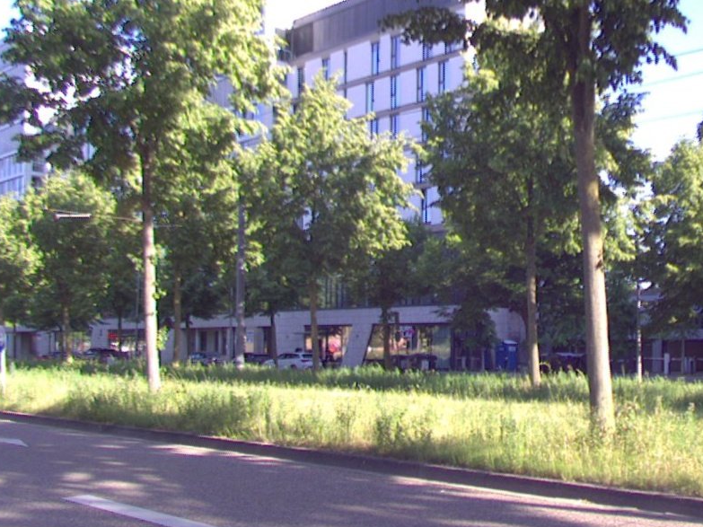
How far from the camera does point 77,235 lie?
46.0 m

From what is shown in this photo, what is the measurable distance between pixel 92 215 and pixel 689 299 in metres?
29.1

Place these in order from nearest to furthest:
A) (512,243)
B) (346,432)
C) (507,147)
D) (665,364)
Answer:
(346,432) < (507,147) < (512,243) < (665,364)

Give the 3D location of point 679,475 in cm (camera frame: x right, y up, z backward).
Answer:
(307, -193, -796)

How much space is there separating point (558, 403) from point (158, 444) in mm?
10358

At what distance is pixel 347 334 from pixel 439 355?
1008cm

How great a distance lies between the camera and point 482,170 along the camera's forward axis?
81.3 ft

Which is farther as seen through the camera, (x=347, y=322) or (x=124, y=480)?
(x=347, y=322)

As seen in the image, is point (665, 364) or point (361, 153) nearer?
point (361, 153)

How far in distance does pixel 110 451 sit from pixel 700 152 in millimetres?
25065

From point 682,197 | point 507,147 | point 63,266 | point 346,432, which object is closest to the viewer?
point 346,432

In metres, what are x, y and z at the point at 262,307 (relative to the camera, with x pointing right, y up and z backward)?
(-4.72, -2.45, -51.64)

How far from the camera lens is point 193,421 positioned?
14099 millimetres

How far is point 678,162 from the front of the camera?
30958 mm

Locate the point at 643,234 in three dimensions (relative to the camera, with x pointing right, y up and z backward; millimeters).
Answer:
(10401, 1028, -30836)

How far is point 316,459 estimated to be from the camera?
37.2 feet

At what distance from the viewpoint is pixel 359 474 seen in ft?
34.3

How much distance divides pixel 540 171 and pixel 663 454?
1557cm

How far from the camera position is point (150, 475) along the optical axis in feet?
37.2

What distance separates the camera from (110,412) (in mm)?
15948

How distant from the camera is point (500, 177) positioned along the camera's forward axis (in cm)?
2294

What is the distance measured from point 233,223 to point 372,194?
8.20 m

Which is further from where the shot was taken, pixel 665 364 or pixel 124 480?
pixel 665 364
